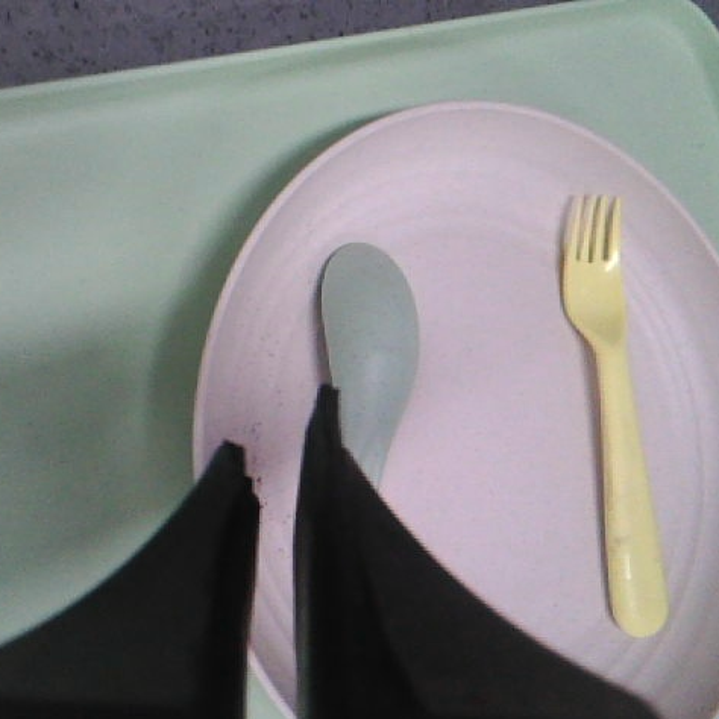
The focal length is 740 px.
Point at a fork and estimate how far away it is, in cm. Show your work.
Position in the image: (593, 302)
Edges: (585, 198), (637, 636)
Span in the image = sqrt((637 - 585)**2 + (636 - 198)**2) = 441 px
Real span ~ 16.1 cm
Distance from the camera = focal length * real span / span in the image = 740 * 16.1 / 441 = 27.0 cm
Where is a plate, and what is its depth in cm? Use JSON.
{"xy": [460, 188], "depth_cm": 26.9}
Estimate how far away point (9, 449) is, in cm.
20.4
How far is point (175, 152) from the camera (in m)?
0.234
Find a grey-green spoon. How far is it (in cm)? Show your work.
Position in the image: (369, 311)
Edges: (358, 243), (388, 447)
Span in the image = sqrt((388 - 358)**2 + (447 - 243)**2) = 206 px
Real span ~ 6.7 cm
Distance from the camera = focal length * real span / span in the image = 740 * 6.7 / 206 = 24.1 cm
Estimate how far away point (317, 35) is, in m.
0.266
